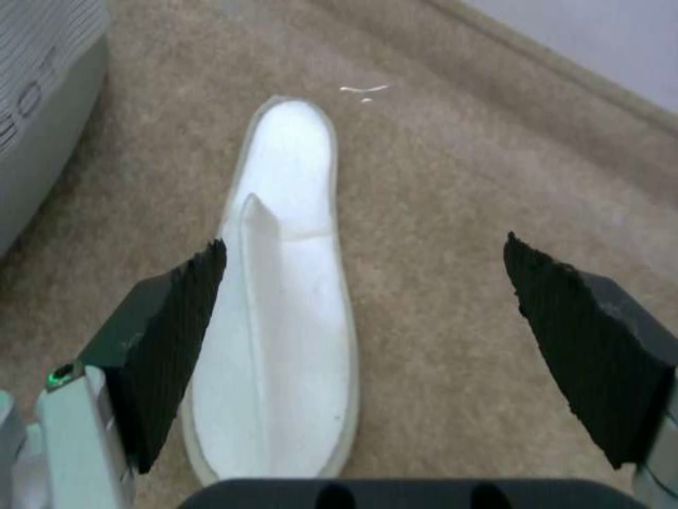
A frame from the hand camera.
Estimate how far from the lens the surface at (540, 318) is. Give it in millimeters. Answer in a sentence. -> The distance between the lens and the surface at (540, 318) is 104 millimeters.
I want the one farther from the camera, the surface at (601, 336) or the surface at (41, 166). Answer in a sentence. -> Of the surface at (601, 336) and the surface at (41, 166), the one farther from the camera is the surface at (41, 166).
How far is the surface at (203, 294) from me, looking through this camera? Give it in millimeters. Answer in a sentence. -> In this image, the depth of the surface at (203, 294) is roughly 108 millimeters.
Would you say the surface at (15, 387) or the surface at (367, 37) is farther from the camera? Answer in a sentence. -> In terms of distance to the camera, between the surface at (15, 387) and the surface at (367, 37) the larger belongs to the surface at (367, 37).
